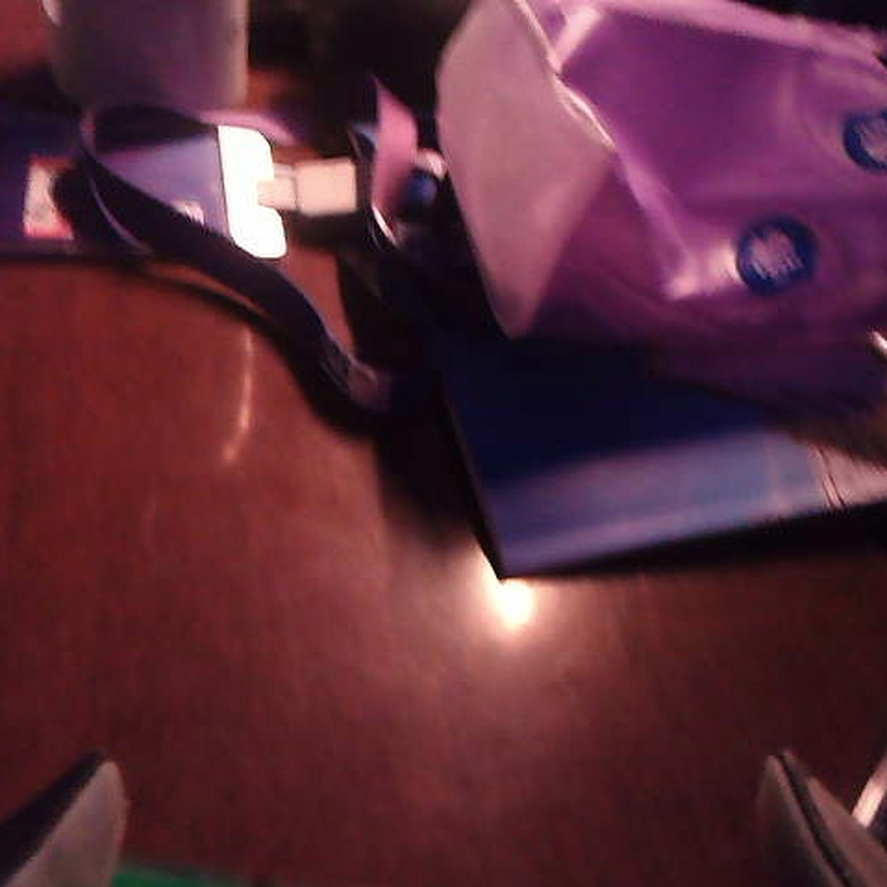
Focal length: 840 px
How long is a straight line from the fingertips to the cup at (174, 54)? Round it. Don't use digits.
Twenty-seven centimetres
